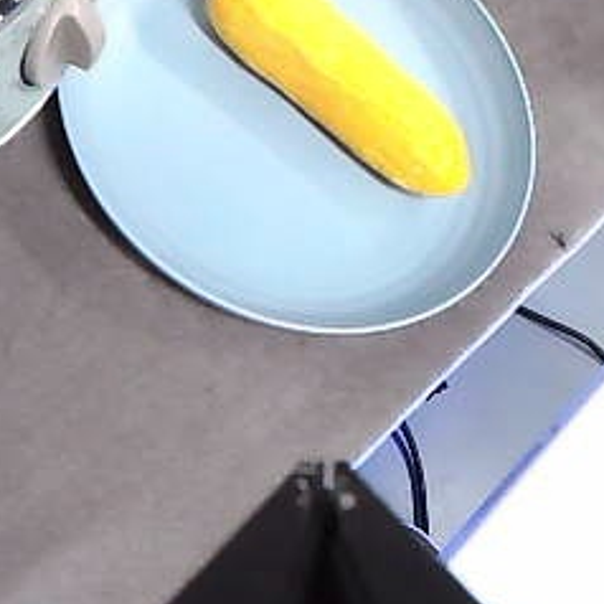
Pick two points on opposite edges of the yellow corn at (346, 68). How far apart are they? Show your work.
True size ≈ 3.8 cm
Edges: (305, 111), (373, 42)
Apparent size = √((373 − 305)² + (111 − 42)²) = 97 px
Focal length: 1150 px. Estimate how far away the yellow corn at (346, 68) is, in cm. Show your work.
Distance = focal length × true size ÷ apparent size = 1150 × 3.8 ÷ 97 = 45.1 cm
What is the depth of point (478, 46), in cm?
49.5
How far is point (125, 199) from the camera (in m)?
0.428
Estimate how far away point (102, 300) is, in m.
0.420
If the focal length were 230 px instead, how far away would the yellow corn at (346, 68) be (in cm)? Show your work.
Distance = focal length × true size ÷ apparent size = 230 × 3.8 ÷ 97 = 9.0 cm
